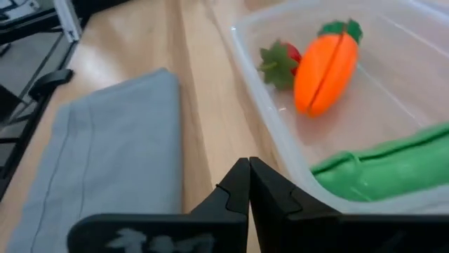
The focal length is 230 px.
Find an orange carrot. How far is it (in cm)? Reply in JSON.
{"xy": [328, 67], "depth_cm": 15.4}
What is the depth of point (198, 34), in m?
0.290
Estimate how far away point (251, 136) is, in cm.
17.0
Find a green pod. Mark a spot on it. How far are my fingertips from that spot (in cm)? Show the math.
Where the fingertips would meet: at (248, 166), depth ≈ 10.9 cm
Green pod: at (379, 169), depth ≈ 11.0 cm
Forward = object depth - fingertip depth = 11.0 - 10.9 = 0.1 cm
Right of the fingertips ≈ 6.4 cm
Down from the fingertips ≈ 0.2 cm
Straight-line distance = √(forward² + right² + down²) = √(0.1² + 6.4² + 0.2²) = 6.4 cm
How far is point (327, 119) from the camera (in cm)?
16.4
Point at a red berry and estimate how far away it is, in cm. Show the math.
Location: (281, 60)
Edges: (272, 83), (283, 42)
Apparent size = √((283 - 272)² + (83 - 42)²) = 42 px
Real size ≈ 3.3 cm
Distance from the camera = focal length × real size / apparent size = 230 × 3.3 / 42 = 18.1 cm
